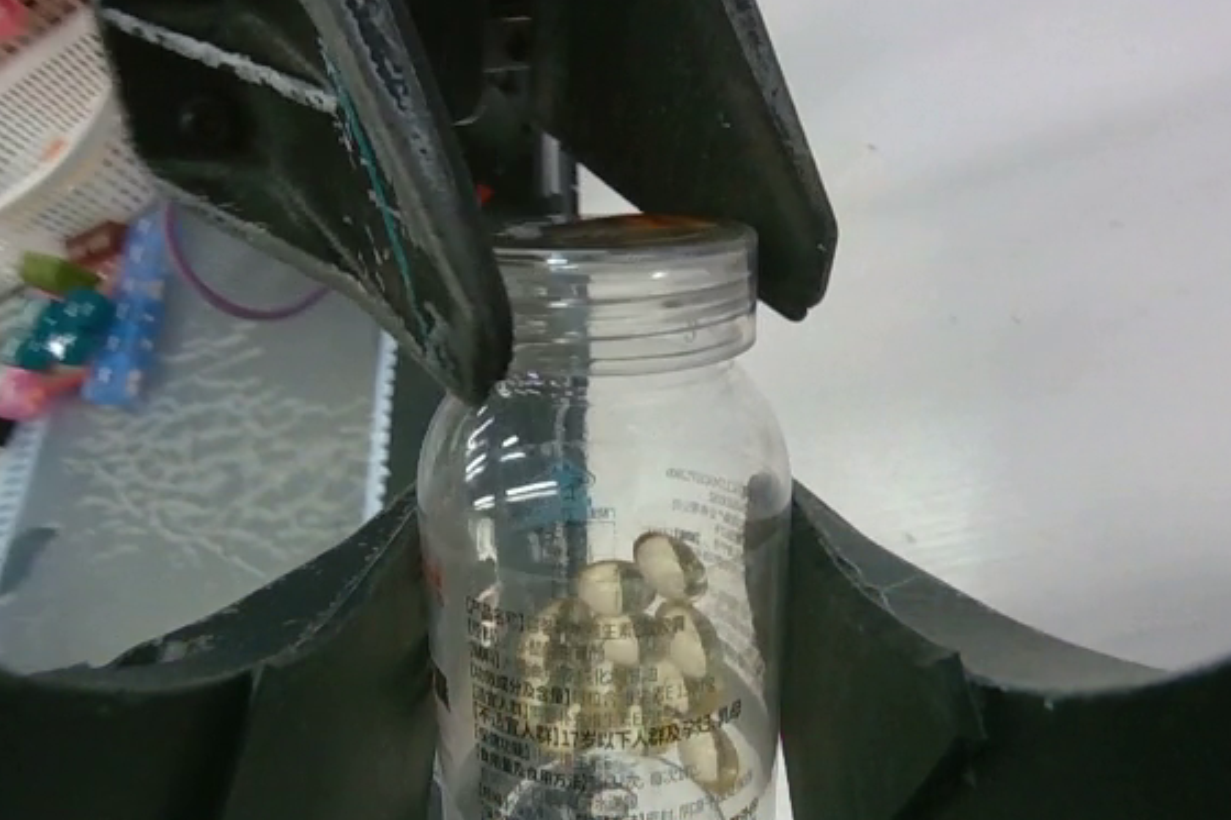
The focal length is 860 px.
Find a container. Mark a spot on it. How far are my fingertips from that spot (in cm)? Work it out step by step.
Where the fingertips would meet: at (611, 487), depth ~ 14.9 cm
Container: at (605, 506), depth ~ 9.7 cm
Forward = object depth - fingertip depth = 9.7 - 14.9 = -5.2 cm
Right of the fingertips ~ 0.0 cm
Down from the fingertips ~ -0.4 cm
Total distance = sqrt(forward**2 + right**2 + down**2) = sqrt((-5.2)**2 + 0.0**2 + (-0.4)**2) = 5.2 cm
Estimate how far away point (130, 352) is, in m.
0.635
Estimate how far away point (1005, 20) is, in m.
0.454
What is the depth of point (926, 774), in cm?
6.8
